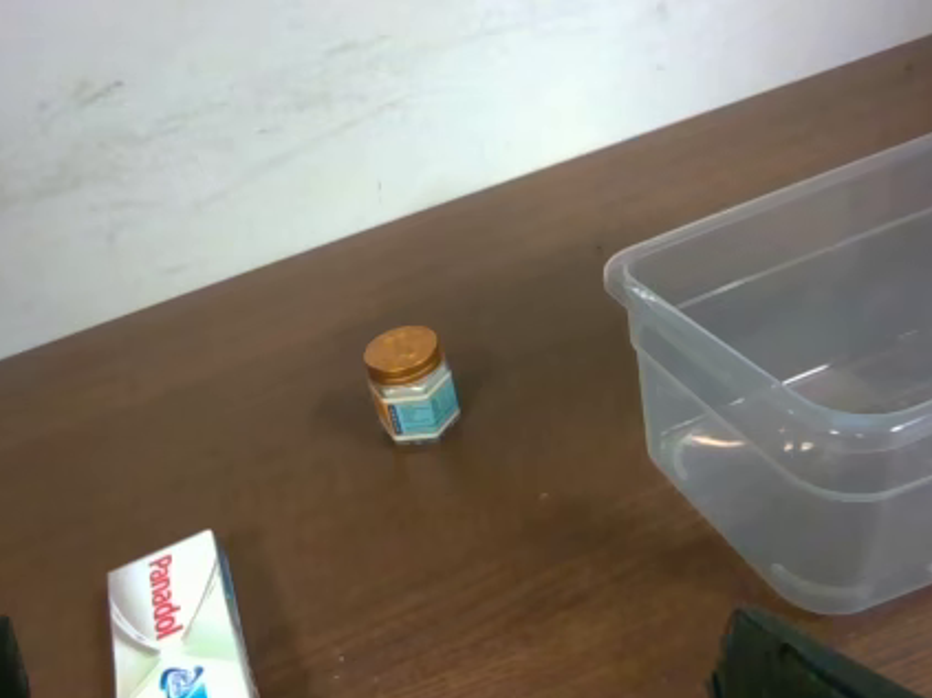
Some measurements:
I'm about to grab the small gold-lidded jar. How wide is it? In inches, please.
1.7
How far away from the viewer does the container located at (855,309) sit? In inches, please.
12.9
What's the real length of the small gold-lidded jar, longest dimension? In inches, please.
2.4
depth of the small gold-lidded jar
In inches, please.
14.2
